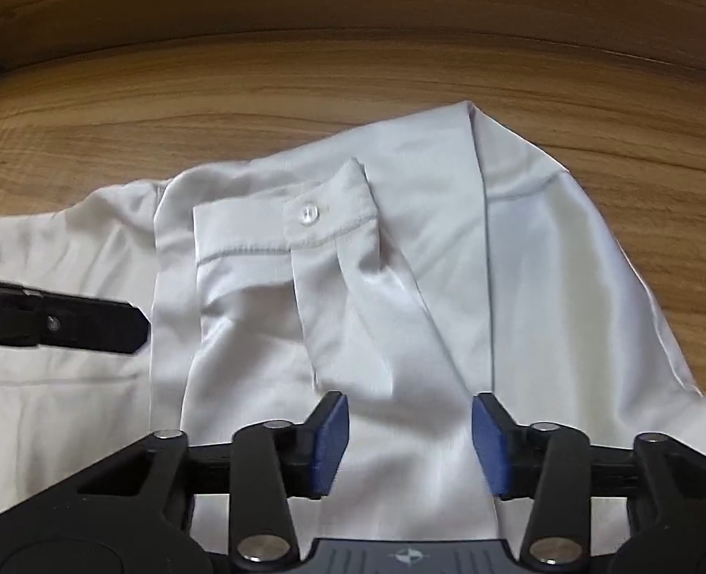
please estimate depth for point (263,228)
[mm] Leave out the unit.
256

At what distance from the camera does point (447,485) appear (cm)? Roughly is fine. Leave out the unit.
19

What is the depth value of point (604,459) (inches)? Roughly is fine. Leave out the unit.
3

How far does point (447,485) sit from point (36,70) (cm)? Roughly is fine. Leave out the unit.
67

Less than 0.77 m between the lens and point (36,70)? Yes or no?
Yes

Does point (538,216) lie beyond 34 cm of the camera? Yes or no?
No

